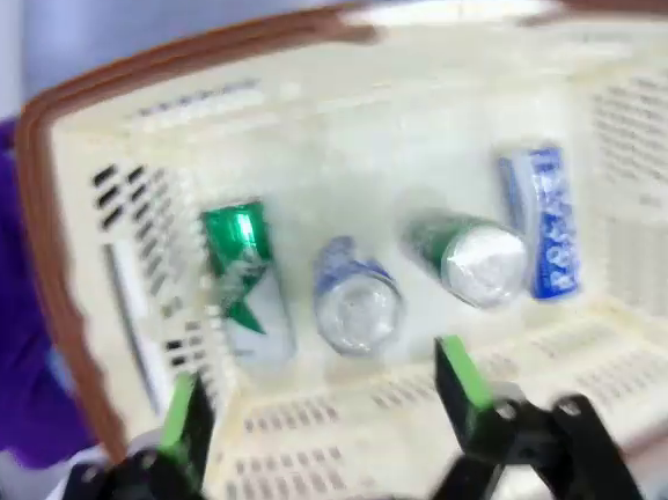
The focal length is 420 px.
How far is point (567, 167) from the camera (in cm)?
33.2
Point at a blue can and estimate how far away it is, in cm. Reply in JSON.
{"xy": [534, 174], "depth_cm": 29.1}
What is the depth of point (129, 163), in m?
0.24
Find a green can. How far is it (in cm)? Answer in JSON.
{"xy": [258, 330], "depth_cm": 34.3}
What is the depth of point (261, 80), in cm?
19.2
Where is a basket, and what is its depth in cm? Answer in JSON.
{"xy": [313, 423], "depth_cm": 30.5}
